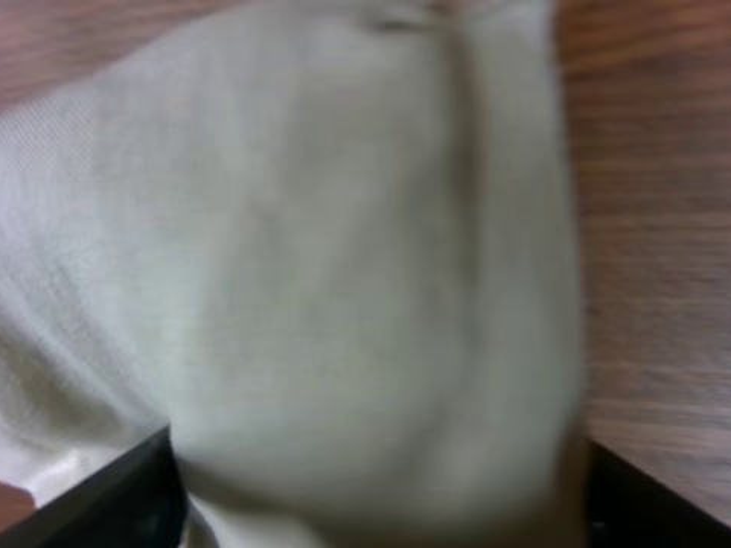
(1) Which is farther from the spot the photo was taken from, the point at (672, 84) or the point at (159, 303)? Tell me briefly.
Solution: The point at (159, 303) is further.
(2) Give me the depth of the point at (446, 233). Give it in centimetres. Tell me briefly.
Solution: Roughly 10.5 centimeters from the viewpoint.
(3) The point at (504, 384) is how far from the camera? Give it in centimetres. Tell me briefly.
Solution: The camera is 11.0 centimeters from the point at (504, 384).
(4) Where along the depth axis is the point at (462, 38), counting from the camera? Give it in centimetres. Tell me briefly.
Solution: About 9.8 centimeters.
(5) How far away does the point at (460, 245) sit from the point where this was shot? Give it in centimetres. Tell me briefly.
Solution: Somewhere near 10.5 centimeters.
(6) Given 5.1 centimeters, is the point at (657, 87) nearer the camera than that?
Solution: no
(7) Between the point at (460, 245) and the point at (462, 38), what's the distance? Give it in centimetres. Tell me briefly.
Solution: It's about 4.2 centimeters.
